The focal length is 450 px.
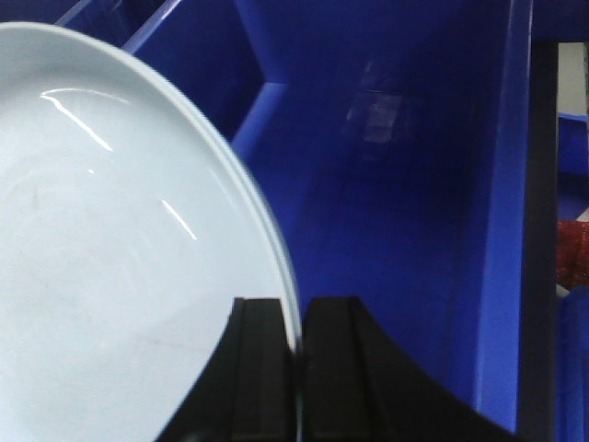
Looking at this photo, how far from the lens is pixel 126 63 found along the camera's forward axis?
125 mm

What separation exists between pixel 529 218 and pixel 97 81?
403mm

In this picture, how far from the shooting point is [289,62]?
59.1cm

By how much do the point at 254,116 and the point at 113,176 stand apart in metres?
0.46

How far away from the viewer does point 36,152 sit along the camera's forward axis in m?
0.16

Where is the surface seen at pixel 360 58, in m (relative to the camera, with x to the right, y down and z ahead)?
(0.080, -0.179, 0.553)

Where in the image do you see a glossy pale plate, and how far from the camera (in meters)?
(111, 249), 0.151 meters

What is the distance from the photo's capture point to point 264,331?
10.0 cm

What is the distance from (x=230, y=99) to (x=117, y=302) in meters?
0.45

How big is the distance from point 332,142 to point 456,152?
141mm

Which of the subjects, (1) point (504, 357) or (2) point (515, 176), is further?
(2) point (515, 176)

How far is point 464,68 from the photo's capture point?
0.52 metres

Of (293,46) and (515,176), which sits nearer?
(515,176)

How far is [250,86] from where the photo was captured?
60.4cm

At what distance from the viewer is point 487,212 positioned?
0.27 meters

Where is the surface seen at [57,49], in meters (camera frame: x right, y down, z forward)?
(-0.070, -0.046, 0.135)

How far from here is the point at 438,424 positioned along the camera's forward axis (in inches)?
2.64

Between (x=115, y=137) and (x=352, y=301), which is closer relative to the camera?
(x=352, y=301)
